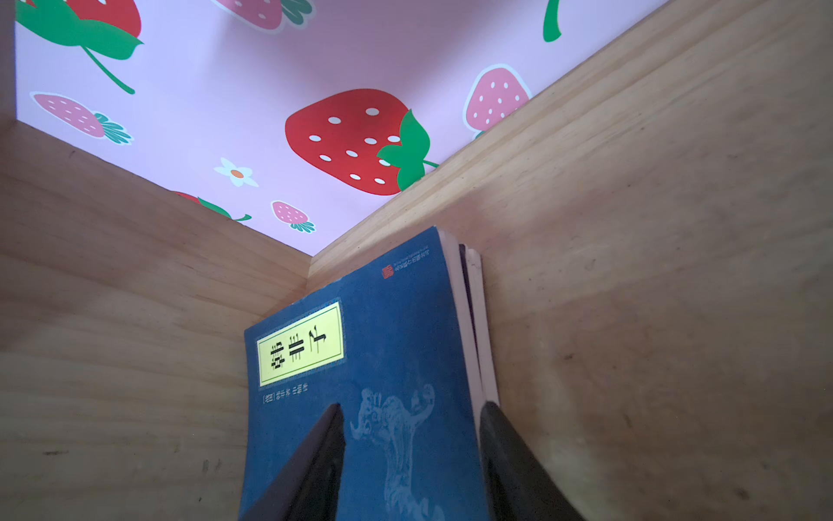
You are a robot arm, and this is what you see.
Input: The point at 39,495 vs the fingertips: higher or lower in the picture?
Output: lower
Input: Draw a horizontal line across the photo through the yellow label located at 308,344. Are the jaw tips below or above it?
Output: below
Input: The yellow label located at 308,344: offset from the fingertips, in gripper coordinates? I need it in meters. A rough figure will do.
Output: left: 0.07 m, down: 0.04 m, forward: 0.08 m
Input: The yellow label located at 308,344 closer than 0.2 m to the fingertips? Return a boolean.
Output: true
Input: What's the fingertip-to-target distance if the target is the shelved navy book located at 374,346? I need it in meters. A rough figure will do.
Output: about 0.05 m
